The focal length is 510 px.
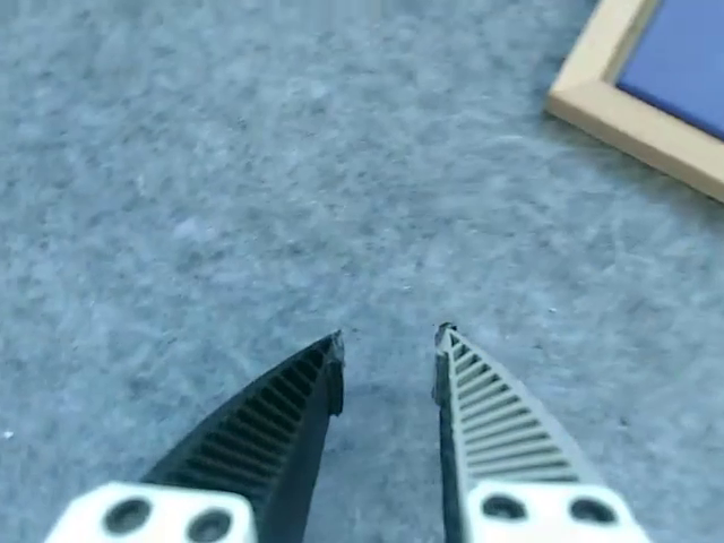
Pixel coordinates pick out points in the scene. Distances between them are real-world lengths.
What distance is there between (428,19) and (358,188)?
52mm

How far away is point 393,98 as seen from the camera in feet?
0.469

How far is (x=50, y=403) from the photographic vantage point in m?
0.143

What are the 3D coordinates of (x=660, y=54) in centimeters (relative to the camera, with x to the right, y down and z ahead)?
(7.5, -5.5, 12.9)

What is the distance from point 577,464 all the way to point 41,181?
157mm

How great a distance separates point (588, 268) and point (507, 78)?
0.056 m

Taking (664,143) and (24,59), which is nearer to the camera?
(664,143)

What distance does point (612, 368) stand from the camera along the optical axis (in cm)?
13.0

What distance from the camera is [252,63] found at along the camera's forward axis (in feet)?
0.485

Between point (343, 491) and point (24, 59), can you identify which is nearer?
point (343, 491)

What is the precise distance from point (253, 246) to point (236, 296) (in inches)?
0.59

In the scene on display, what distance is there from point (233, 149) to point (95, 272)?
0.172 feet

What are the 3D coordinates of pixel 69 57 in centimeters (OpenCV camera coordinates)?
(-8.8, -6.5, 15.4)

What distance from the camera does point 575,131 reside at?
13.8 centimetres

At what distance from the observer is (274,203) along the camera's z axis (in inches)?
5.64

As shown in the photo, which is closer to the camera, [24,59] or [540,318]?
[540,318]

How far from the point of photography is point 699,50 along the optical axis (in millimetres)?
128

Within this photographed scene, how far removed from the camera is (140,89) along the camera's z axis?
150 mm

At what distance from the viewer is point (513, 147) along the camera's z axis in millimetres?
139

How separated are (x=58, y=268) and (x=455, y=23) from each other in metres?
0.132

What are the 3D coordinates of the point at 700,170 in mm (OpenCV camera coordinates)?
(84, -25, 127)
